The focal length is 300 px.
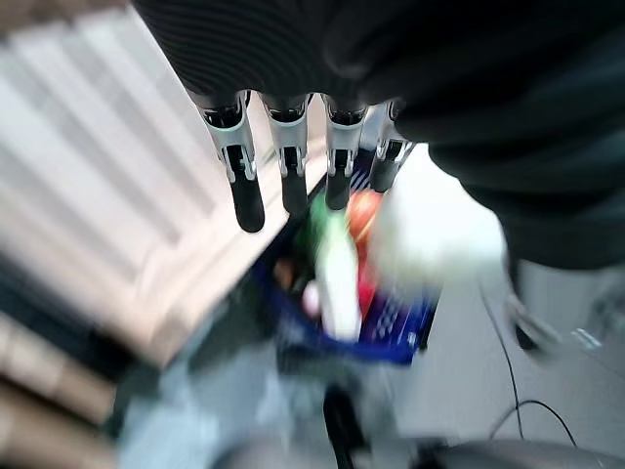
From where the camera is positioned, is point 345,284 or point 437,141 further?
point 345,284

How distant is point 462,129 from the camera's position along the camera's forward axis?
6.6 centimetres

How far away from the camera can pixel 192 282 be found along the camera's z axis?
1.099 feet

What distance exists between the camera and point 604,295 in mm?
192

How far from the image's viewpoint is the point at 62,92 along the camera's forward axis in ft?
1.048

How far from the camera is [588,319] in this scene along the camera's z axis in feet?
0.688

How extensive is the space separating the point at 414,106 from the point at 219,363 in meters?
0.739

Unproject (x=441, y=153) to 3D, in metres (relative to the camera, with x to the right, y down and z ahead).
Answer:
(0.034, -0.028, 0.086)

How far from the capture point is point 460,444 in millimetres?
389

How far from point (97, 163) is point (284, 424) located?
24.79 inches

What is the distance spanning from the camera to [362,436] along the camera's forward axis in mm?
713

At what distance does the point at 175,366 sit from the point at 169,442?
141 millimetres

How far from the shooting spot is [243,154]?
128 millimetres

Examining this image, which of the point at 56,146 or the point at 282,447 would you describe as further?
the point at 282,447

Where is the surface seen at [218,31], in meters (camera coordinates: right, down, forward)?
(-0.020, -0.043, 0.061)

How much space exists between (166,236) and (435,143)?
0.396m

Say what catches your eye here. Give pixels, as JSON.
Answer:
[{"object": "basket", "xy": [391, 327]}]
